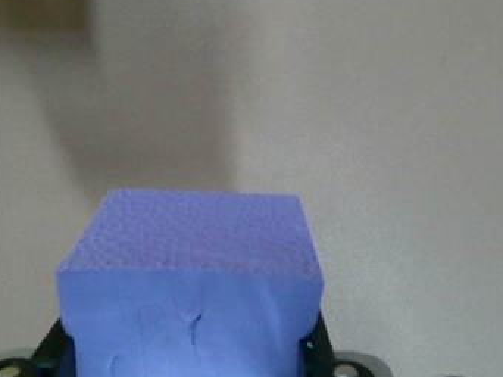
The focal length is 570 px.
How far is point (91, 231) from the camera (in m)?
0.143
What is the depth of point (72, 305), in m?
0.128
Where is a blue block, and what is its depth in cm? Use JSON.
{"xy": [190, 290], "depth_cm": 12.8}
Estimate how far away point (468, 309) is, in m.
0.269
